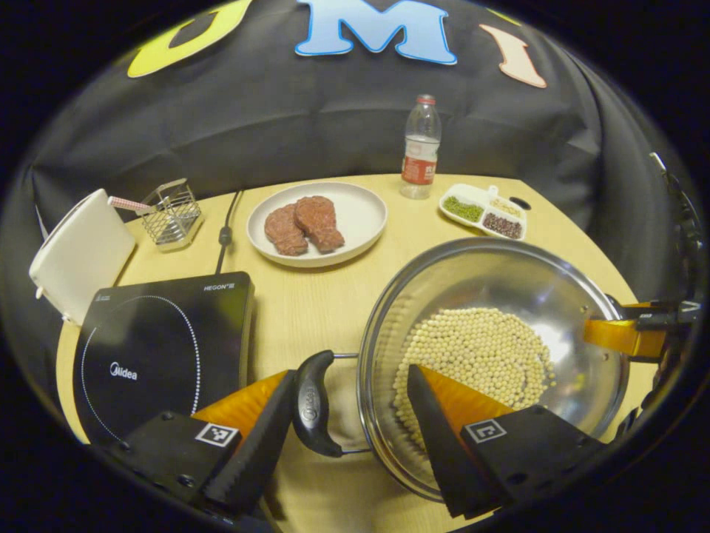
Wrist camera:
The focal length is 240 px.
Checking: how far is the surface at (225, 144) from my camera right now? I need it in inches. 13.0 inches.
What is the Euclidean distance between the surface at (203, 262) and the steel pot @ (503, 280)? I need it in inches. 14.7 inches.
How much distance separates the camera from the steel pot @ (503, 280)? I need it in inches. 8.2 inches.
